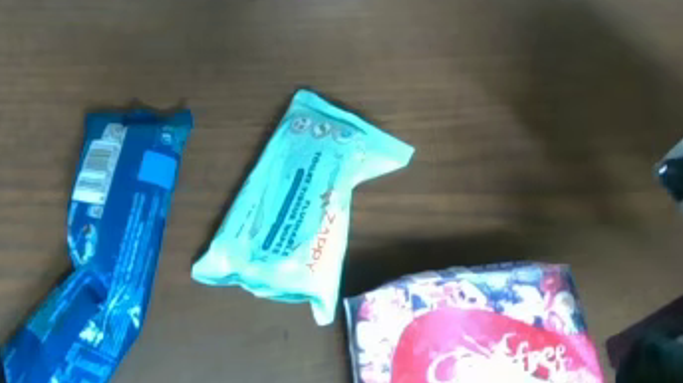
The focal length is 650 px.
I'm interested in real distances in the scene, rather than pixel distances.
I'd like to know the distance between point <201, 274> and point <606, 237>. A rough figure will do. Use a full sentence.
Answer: Measured in 3D, the distance from point <201, 274> to point <606, 237> is 11 inches.
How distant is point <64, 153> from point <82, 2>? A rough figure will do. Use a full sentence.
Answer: The direct distance between point <82, 2> and point <64, 153> works out to 4 inches.
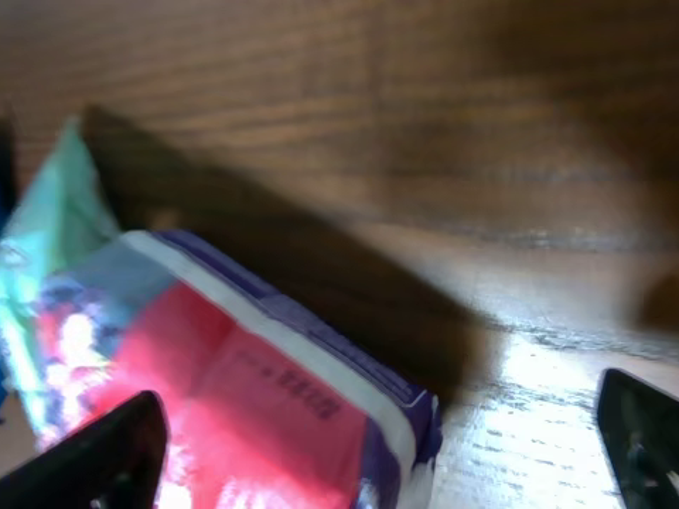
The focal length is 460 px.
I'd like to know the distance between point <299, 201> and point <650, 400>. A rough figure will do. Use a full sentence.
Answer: Measured in 3D, the distance from point <299, 201> to point <650, 400> is 4 inches.
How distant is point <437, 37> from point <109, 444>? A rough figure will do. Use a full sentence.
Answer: The direct distance between point <109, 444> and point <437, 37> works out to 4 inches.
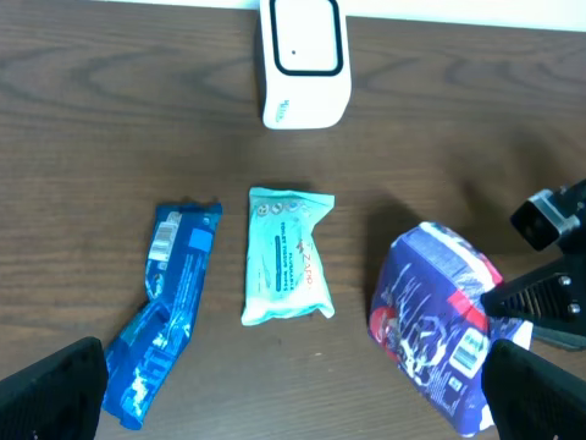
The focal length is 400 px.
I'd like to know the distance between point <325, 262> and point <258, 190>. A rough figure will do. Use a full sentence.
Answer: Measured in 3D, the distance from point <325, 262> to point <258, 190> is 4 inches.
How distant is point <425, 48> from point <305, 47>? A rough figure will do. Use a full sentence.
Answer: The direct distance between point <305, 47> and point <425, 48> works out to 9 inches.
